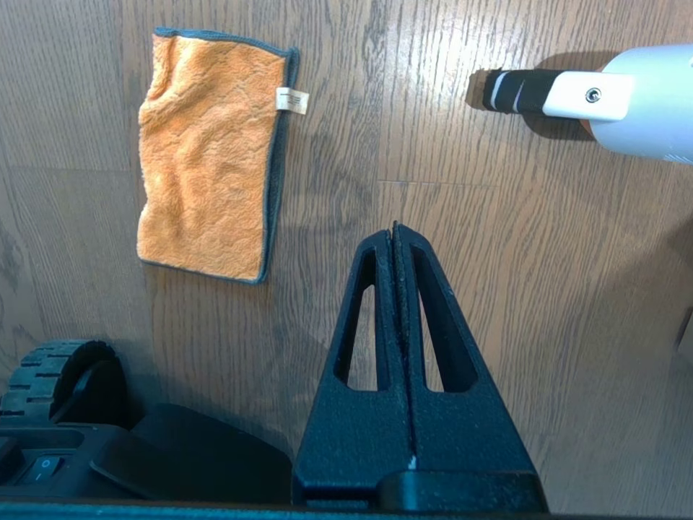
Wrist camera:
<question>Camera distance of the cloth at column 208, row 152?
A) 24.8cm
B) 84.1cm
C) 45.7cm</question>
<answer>C) 45.7cm</answer>
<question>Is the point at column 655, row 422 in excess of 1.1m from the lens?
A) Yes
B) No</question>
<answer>B) No</answer>
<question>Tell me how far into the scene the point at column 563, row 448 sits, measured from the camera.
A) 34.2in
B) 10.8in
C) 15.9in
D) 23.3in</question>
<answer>D) 23.3in</answer>
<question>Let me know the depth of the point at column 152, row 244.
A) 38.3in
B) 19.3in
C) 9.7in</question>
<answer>B) 19.3in</answer>
